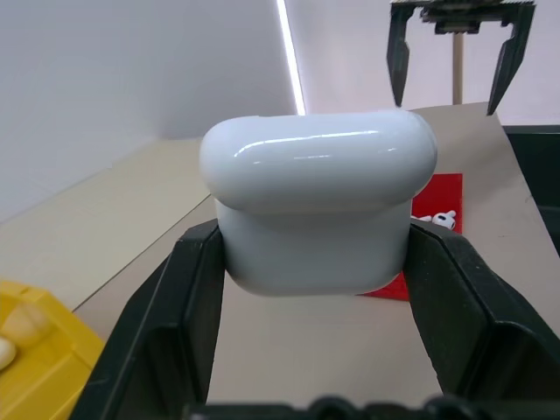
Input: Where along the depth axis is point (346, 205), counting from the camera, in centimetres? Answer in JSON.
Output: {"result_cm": 7.5}
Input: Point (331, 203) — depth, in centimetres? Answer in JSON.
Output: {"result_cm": 7.5}
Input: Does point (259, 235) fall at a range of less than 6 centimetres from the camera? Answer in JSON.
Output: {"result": false}
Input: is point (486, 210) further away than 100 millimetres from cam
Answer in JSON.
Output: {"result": true}
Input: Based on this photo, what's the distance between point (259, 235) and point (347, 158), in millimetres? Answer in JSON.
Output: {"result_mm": 29}
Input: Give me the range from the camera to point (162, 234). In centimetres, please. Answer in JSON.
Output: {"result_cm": 39.8}
